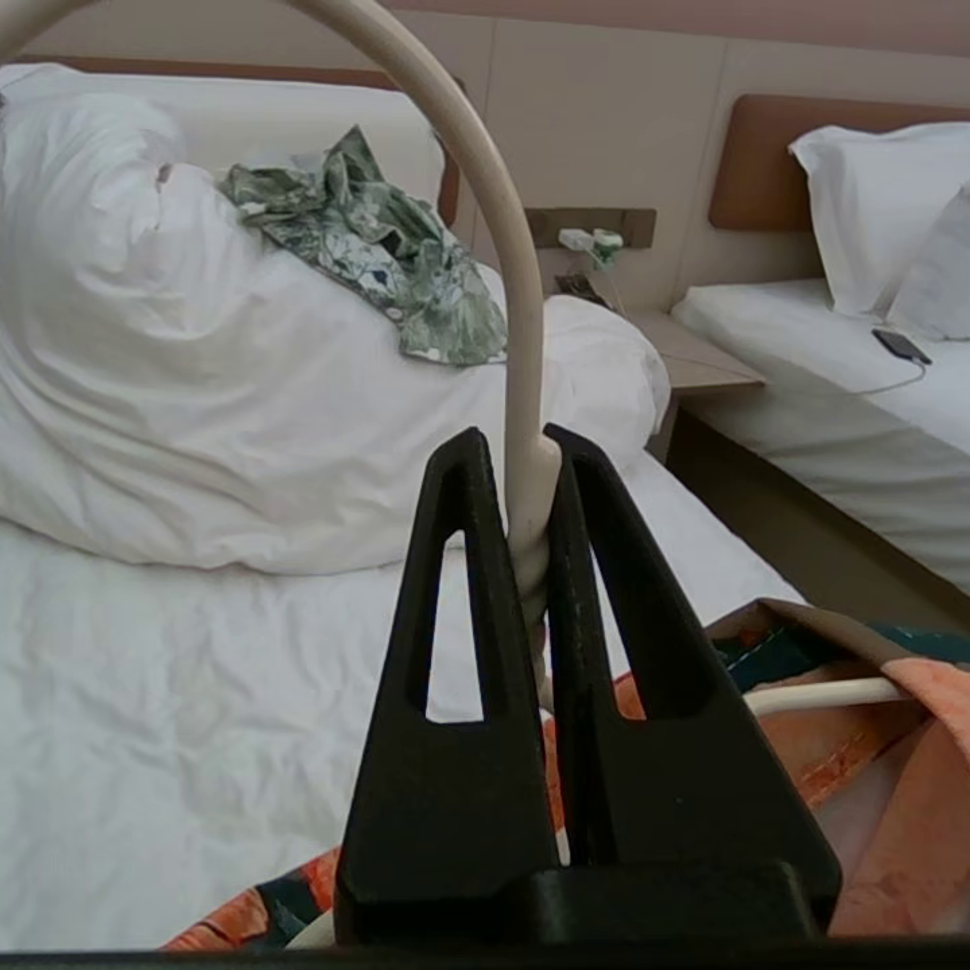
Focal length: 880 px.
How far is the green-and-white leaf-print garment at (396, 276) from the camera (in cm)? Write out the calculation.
Real size ≈ 31.9 cm
Opposite edges: (294, 167), (478, 364)
Apparent size = √((478 - 294)² + (364 - 167)²) = 270 px
Depth = focal length · real size / apparent size = 880 · 31.9 / 270 = 104.0 cm
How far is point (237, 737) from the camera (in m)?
0.76
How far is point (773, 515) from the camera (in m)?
1.89
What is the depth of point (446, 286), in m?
1.00
